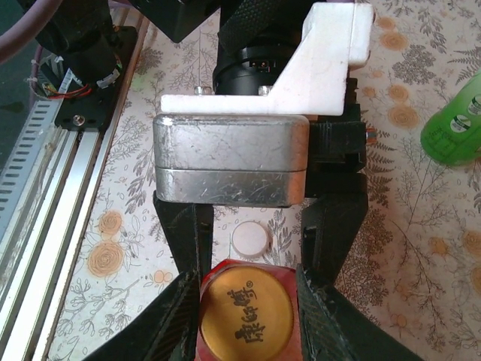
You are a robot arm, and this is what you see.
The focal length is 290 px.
In a frame centered on the white cap located at <249, 236> with image x pointing right, is the x coordinate of the green bottle located at <452, 133> negative or positive?

positive

To slide the white cap located at <249, 236> until it touches the green bottle located at <452, 133>, which way, left or right, must the white cap located at <249, 236> be pushed as seen in the image?

right

